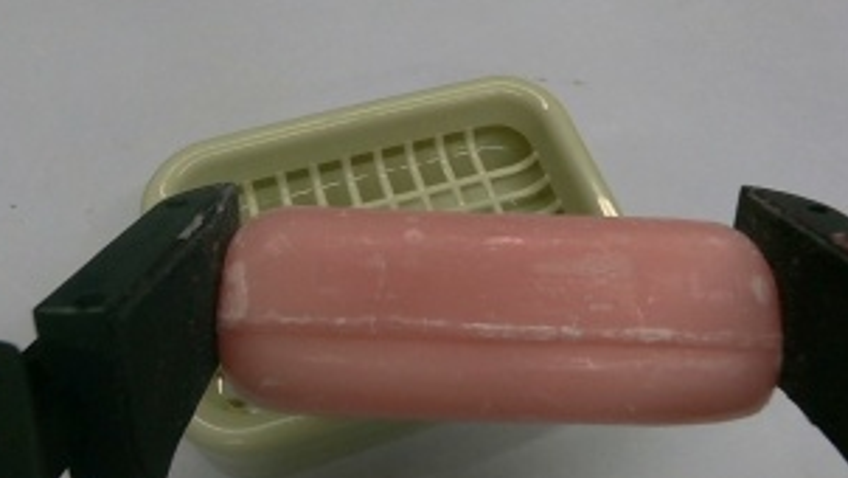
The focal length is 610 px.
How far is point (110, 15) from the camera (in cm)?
23.8
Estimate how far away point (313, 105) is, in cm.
21.9
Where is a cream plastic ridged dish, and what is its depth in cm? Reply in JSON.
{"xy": [467, 147], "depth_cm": 19.0}
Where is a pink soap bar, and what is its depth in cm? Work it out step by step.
Location: (400, 316)
Endpoints: (220, 309), (778, 326)
Size in pixels = √((778 - 220)² + (326 - 309)²) = 558 px
Real size ≈ 7.3 cm
Depth = focal length · real size / size in pixels = 610 · 7.3 / 558 = 8.0 cm
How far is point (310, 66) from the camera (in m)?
0.228
